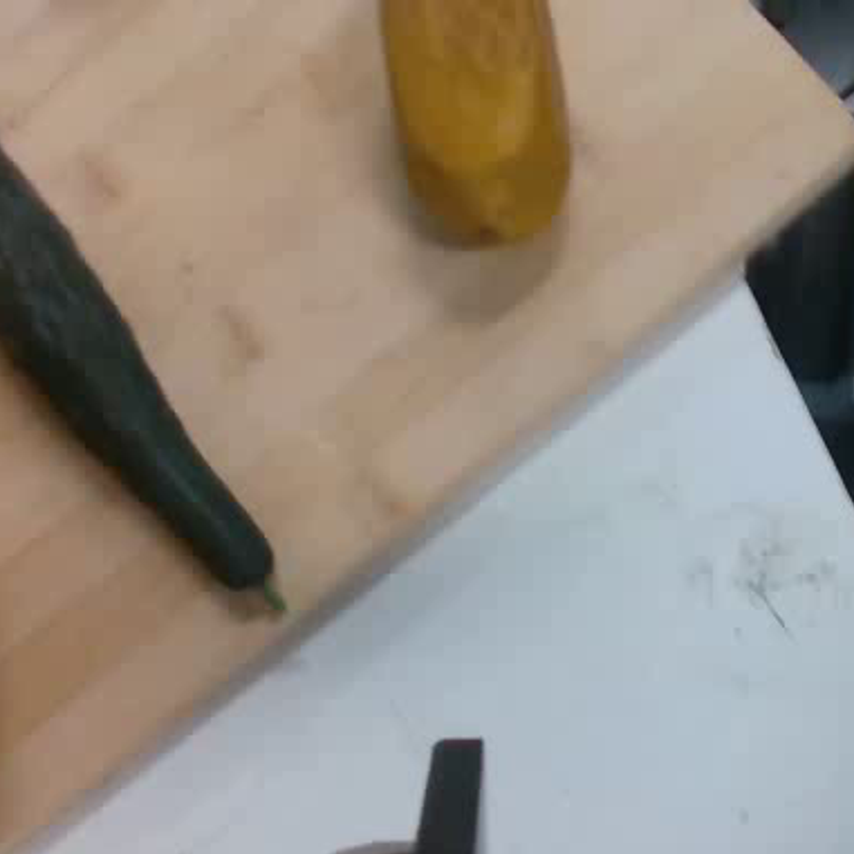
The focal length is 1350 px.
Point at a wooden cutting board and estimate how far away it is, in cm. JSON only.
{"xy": [263, 202], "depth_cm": 43.6}
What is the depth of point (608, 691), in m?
0.414
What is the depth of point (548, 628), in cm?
41.8
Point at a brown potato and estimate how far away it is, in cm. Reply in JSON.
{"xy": [478, 115], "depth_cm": 37.7}
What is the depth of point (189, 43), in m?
0.446
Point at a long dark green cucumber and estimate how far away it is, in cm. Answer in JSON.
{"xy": [48, 303], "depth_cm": 40.2}
